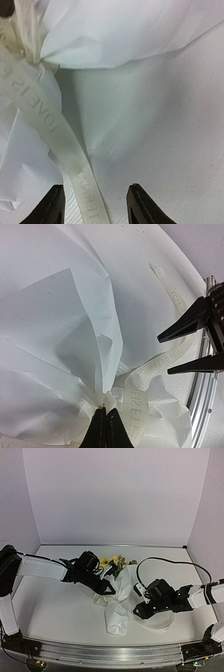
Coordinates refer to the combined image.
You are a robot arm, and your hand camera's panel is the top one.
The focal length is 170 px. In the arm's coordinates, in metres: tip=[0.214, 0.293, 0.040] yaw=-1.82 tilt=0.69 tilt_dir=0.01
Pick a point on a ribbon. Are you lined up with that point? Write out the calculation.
Ribbon: at (41, 119)
Where the gripper would land if lowered straight down: (108, 176)
Gap right in the picture ≈ -0.041 m
Gap up in the picture ≈ 0.047 m
Picture right, in the arm's axes = (cos(yaw), sin(yaw)) = (cos(-1.82), sin(-1.82)) = (-0.247, -0.969)
Picture up, in the arm's axes = (-sin(yaw), cos(yaw)) = (0.969, -0.247)
Move = gap right * picture right + gap up * picture up = -0.041 * (-0.247, -0.969) + 0.047 * (0.969, -0.247) = (0.056, 0.028) m
New position = tip + move = (0.214, 0.293) + (0.056, 0.028) = (0.270, 0.321) m
Distance to move = sqrt(0.056^2 + 0.028^2) = 0.063 m
Lined up (within 0.02 m)? 0.063 >= 0.02, so no
